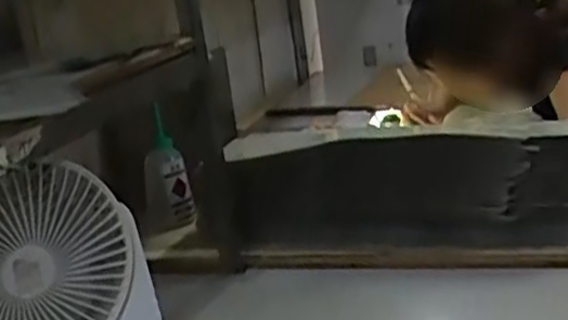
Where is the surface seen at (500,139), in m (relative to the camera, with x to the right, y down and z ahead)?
(0.222, -0.021, 0.726)

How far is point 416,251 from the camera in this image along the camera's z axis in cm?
74.9

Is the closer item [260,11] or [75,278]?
[75,278]

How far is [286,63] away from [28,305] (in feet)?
4.229

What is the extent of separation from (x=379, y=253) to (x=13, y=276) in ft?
1.265

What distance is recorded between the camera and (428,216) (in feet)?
2.496

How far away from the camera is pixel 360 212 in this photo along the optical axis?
80.2 cm

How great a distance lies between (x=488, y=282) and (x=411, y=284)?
7.4 cm

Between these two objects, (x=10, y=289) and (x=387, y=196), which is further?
(x=387, y=196)

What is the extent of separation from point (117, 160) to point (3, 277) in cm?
44.2

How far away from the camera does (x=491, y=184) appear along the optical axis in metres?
0.715

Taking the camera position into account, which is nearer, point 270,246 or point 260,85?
point 270,246

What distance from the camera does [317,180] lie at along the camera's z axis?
81.0 centimetres

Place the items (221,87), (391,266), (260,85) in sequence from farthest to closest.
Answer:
1. (260,85)
2. (221,87)
3. (391,266)

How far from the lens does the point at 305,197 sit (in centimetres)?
82.4

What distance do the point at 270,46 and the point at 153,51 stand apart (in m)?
1.119

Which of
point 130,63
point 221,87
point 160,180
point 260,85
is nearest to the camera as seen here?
point 130,63

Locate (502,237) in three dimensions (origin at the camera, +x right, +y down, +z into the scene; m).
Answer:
(0.225, 0.079, 0.730)

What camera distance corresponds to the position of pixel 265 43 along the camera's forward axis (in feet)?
5.463

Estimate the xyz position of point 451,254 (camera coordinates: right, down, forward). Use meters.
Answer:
(0.172, 0.097, 0.729)

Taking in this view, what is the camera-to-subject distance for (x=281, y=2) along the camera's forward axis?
65.95 inches

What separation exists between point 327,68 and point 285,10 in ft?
0.907

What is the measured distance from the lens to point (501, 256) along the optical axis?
2.353 feet
